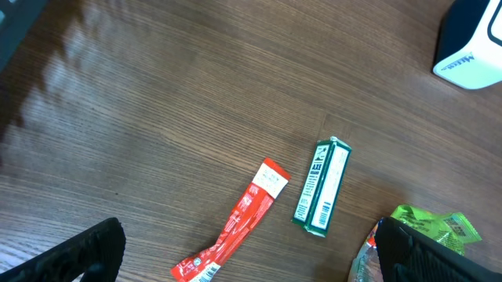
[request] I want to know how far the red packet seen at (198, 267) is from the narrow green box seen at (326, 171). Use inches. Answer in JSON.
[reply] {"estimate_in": 6.1}
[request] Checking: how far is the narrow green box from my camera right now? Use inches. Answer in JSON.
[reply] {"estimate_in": 10.3}
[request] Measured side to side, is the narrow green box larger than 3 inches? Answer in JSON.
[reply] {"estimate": false}
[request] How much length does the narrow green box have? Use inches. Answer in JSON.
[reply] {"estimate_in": 3.9}
